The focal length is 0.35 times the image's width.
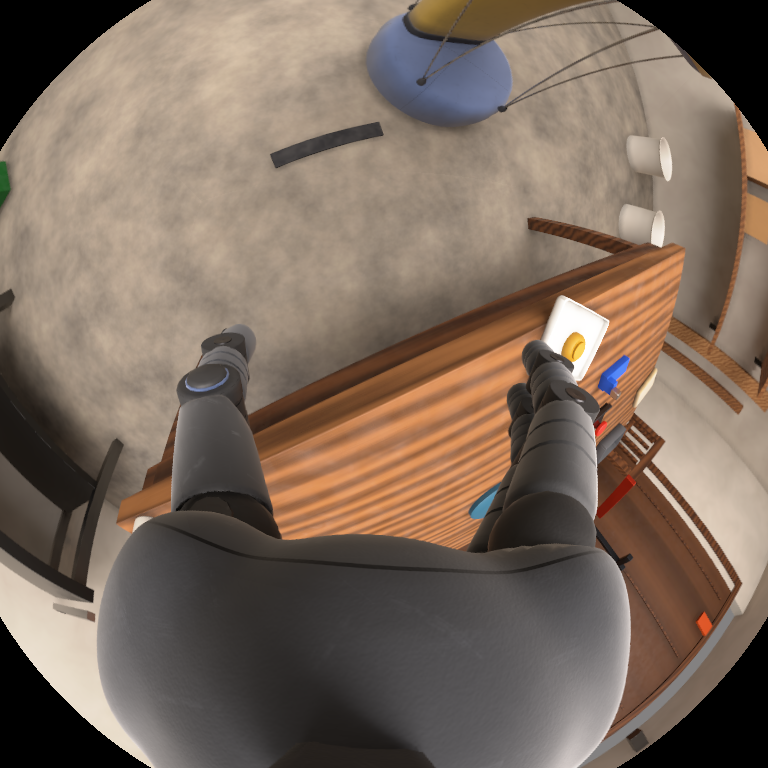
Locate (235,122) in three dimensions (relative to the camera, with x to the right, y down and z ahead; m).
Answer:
(-0.492, -0.866, 0.494)

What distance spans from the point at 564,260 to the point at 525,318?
139.1 cm

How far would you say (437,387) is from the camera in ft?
1.137

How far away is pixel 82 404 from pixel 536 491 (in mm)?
1723

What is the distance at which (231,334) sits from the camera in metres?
0.128

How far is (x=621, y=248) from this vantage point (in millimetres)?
646

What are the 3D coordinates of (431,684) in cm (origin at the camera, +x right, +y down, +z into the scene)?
(0.4, 2.7, 1.3)

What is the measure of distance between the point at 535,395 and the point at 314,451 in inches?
11.59

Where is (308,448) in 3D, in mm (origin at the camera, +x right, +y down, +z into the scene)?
(-97, 83, 333)

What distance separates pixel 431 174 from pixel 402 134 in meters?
0.201

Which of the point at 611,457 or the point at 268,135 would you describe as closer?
the point at 268,135

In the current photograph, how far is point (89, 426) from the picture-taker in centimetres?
82.1

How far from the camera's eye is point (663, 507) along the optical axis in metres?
1.200

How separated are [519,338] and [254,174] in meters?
0.938

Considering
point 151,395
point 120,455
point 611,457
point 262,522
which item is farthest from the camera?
point 611,457

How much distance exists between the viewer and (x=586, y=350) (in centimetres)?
43.4

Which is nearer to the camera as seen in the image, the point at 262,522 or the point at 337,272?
the point at 262,522

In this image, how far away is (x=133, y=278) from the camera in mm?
647

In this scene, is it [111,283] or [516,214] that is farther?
[516,214]

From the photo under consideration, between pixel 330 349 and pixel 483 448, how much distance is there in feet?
2.674

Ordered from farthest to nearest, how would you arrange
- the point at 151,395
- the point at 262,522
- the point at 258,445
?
the point at 151,395
the point at 258,445
the point at 262,522

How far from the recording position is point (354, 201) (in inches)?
32.05

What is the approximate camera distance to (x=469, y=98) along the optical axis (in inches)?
19.86
